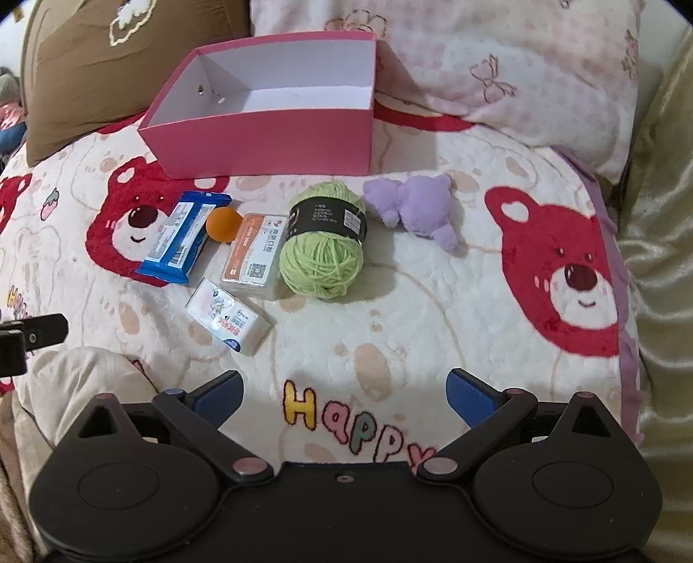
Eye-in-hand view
The spot at pixel column 440, row 501 nearer to the lens than the bear-print blanket at pixel column 433, row 312? Return a boolean.
Answer:
True
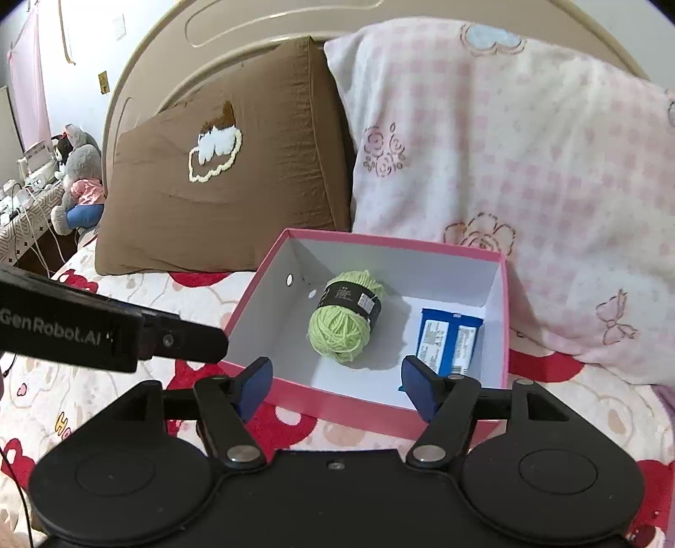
The spot at pixel column 524, row 395 nearer to the lens than the bed at pixel column 344, row 437? Return a boolean.
Answer:
True
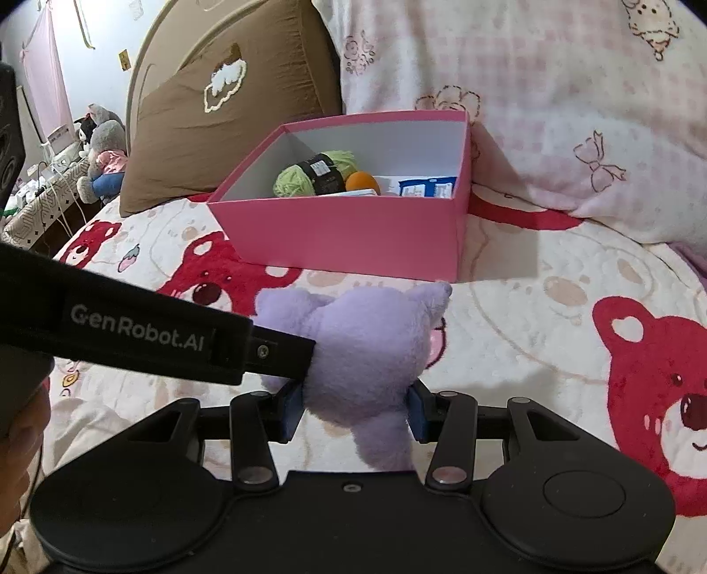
The pink box at pixel column 348, row 230 nearer to the lens than the plush toy at pixel column 366, row 348? Return a boolean.
Answer:
False
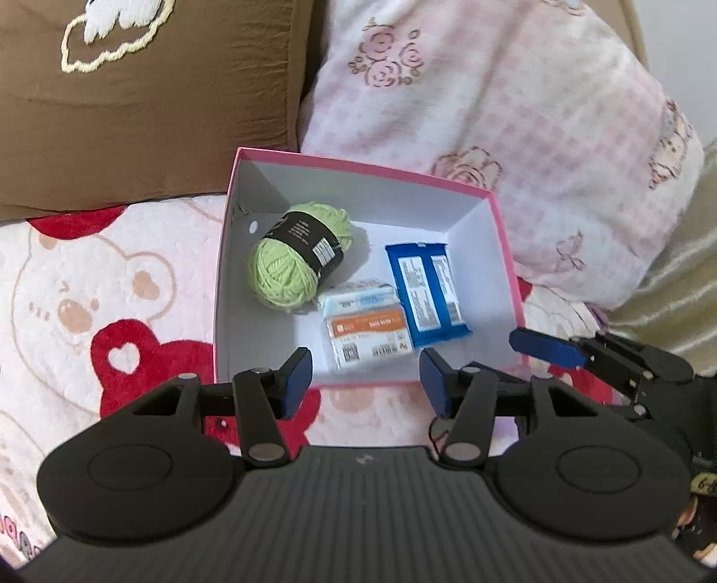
The pink checked blanket at pixel column 516, row 112 nearer to the lens than the brown pillow at pixel column 144, row 103? Return a boolean.
Answer:
False
